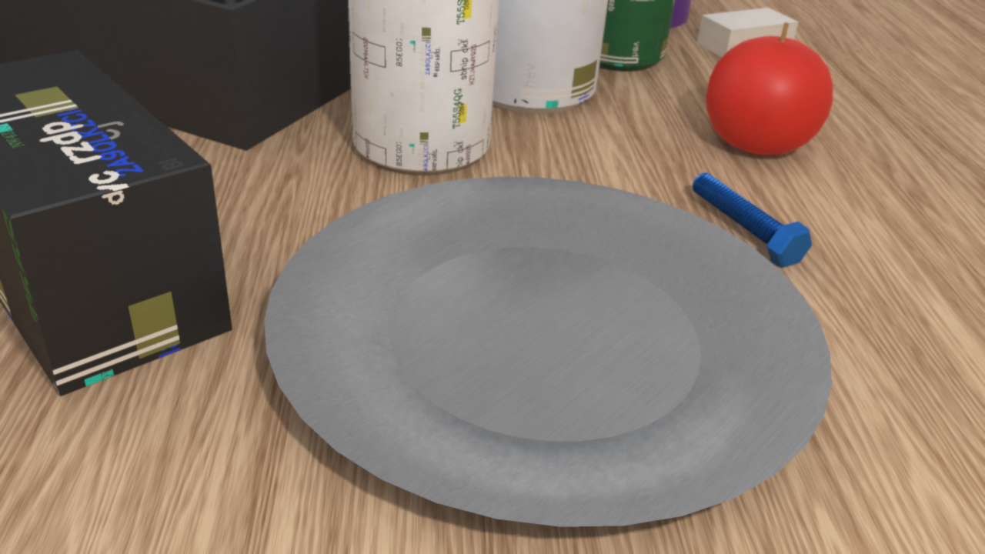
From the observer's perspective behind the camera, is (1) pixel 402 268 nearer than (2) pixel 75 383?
No

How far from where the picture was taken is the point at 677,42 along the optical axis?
2.147 feet

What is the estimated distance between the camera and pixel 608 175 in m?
0.475

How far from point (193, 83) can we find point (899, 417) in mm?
367

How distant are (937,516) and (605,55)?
0.380 meters

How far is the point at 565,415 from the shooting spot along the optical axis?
315 mm

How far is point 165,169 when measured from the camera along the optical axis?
30.1 centimetres

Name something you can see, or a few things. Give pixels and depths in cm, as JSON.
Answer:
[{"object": "plate", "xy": [548, 352], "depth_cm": 34.3}, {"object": "block", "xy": [741, 28], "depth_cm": 62.5}]

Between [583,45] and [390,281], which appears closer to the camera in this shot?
[390,281]

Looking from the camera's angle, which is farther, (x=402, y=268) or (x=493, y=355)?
(x=402, y=268)

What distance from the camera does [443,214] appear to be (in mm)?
409

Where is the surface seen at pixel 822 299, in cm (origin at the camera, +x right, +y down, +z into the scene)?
(14.4, 1.0, 39.1)

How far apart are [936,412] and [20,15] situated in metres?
0.498

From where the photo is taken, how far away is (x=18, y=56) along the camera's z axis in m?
0.516

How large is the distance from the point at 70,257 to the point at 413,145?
0.641 feet

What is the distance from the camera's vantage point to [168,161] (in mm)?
306

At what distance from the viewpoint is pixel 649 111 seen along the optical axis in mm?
548

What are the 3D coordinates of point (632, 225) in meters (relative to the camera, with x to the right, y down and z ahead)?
(0.064, -0.024, 0.412)
